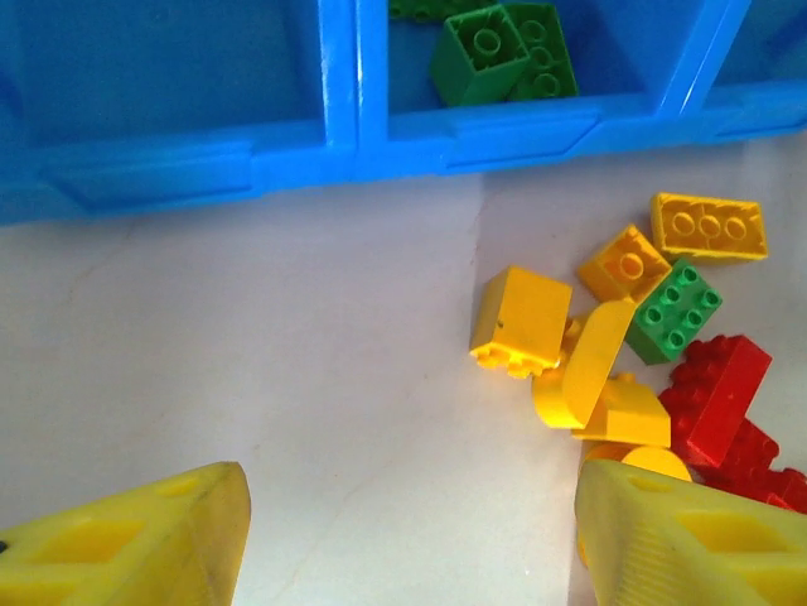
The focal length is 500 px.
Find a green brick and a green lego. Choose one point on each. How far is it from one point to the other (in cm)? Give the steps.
Green brick: at (481, 57), depth ≈ 23.5 cm
Green lego: at (671, 316), depth ≈ 24.7 cm
Gap across the image ≈ 15.7 cm
Depth gap = 24.7 - 23.5 = 1.2 cm
Distance = √(gap across the image² + depth gap²) = √(15.7² + 1.2²) = 15.7 cm
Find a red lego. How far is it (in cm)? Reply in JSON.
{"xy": [708, 400], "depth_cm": 22.7}
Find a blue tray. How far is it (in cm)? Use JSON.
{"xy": [141, 104], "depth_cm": 23.8}
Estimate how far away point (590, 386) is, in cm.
21.8
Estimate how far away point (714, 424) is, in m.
0.225
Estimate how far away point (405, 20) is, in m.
0.276
